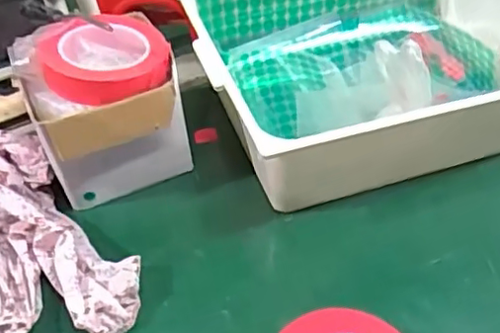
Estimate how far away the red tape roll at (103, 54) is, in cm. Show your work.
Endpoints: (38, 66), (170, 50)
Real span ≈ 12.6 cm
Apparent span = √((170 − 38)² + (66 − 50)²) = 133 px
Focal length ≈ 600 px
Depth = focal length × real span / apparent span = 600 × 12.6 / 133 = 56.8 cm
